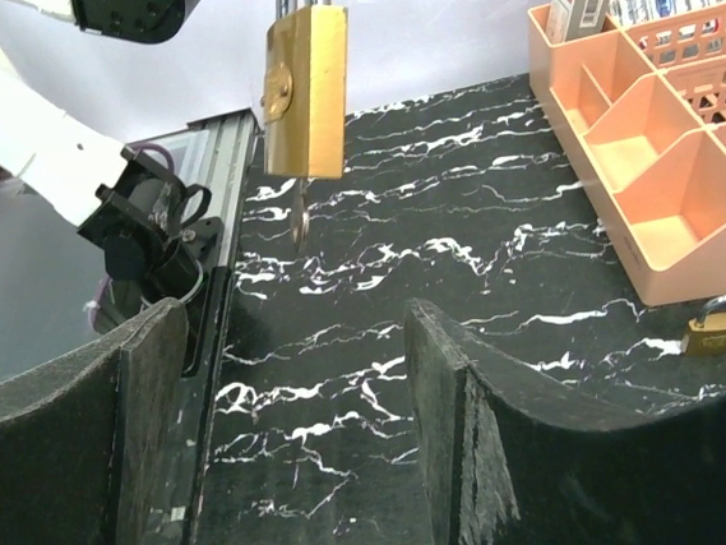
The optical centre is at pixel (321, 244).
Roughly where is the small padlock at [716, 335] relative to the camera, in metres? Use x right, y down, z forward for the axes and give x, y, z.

[0.256, 0.059, 0.354]

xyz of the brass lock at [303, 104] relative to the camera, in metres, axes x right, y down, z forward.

[-0.004, -0.033, 0.129]

